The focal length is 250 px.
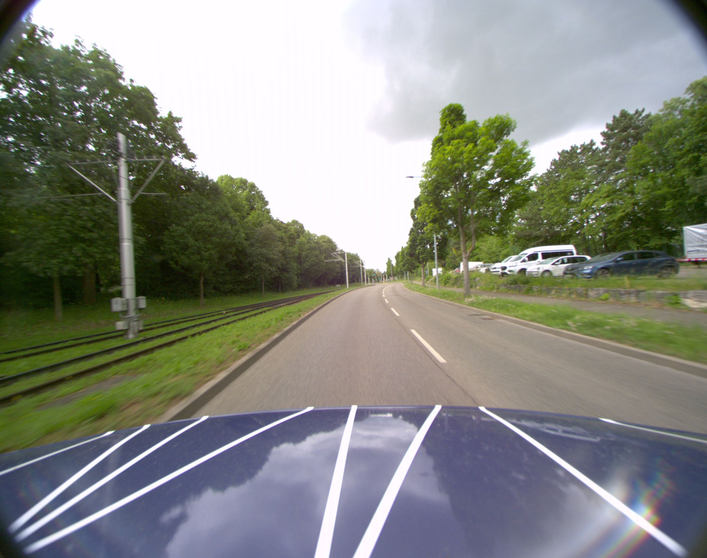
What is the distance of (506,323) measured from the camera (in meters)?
8.12

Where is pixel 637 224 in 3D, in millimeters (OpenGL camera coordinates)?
(29306, 5891, -25709)

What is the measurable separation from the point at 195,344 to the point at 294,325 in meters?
2.98

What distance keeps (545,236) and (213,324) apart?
4003 cm

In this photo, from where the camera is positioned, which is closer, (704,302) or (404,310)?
(704,302)

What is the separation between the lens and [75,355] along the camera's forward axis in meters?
7.92

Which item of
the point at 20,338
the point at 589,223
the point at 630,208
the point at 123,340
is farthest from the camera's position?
the point at 589,223

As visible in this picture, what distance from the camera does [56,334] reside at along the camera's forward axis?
37.8 ft

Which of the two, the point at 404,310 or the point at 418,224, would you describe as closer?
the point at 404,310

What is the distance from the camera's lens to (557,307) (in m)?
9.98

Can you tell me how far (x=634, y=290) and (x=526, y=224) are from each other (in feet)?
105

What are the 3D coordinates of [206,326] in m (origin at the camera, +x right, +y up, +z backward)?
(-7.58, -2.29, -12.70)

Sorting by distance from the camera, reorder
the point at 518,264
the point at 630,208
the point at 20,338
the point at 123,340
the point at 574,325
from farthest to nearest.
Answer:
the point at 630,208 → the point at 518,264 → the point at 20,338 → the point at 123,340 → the point at 574,325

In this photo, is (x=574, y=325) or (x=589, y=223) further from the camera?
(x=589, y=223)

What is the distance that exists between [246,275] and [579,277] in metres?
33.5

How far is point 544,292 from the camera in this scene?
12.9 metres

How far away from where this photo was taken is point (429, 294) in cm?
2106

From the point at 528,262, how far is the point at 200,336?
2101 cm

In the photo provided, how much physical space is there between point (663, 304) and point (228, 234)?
24.2 metres

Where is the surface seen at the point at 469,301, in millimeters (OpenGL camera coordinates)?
(6386, -1091, -13827)

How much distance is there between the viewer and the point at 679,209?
67.2 feet

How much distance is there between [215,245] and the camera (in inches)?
796

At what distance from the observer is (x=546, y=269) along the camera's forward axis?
15.7 meters
